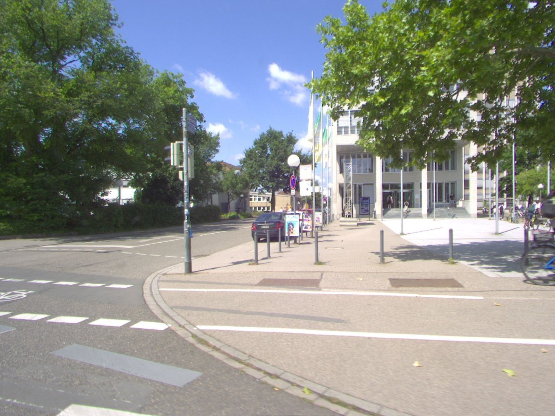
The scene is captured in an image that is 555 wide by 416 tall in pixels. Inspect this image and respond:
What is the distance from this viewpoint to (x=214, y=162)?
4707 cm

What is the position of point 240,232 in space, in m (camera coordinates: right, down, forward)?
(-2.52, 1.63, 23.77)

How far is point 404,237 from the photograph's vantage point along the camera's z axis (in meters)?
19.4

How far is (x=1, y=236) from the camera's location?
19.5 meters

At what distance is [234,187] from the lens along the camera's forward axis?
5591 centimetres

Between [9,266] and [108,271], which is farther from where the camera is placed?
[9,266]

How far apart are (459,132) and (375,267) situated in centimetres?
521

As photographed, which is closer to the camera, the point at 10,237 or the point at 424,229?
the point at 10,237

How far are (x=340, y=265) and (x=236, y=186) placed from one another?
1886 inches

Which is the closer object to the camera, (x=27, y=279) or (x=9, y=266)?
(x=27, y=279)

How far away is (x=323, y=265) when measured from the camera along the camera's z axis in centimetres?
861

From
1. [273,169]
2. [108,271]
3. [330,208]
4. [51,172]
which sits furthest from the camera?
[273,169]

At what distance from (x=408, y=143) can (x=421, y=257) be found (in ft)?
10.6

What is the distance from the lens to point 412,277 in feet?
22.6

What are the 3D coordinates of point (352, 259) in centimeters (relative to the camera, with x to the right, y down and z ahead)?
(215, 142, 965)

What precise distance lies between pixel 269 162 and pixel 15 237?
51.6m

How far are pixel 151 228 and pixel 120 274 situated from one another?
72.0 ft

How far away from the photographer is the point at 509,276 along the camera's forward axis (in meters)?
6.59

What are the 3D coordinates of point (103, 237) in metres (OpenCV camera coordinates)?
(-10.77, 1.75, 21.60)

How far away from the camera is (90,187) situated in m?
24.0

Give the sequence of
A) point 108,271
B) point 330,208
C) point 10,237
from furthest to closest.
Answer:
1. point 330,208
2. point 10,237
3. point 108,271

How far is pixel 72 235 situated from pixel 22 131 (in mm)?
6670

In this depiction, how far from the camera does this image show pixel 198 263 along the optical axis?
1015 centimetres
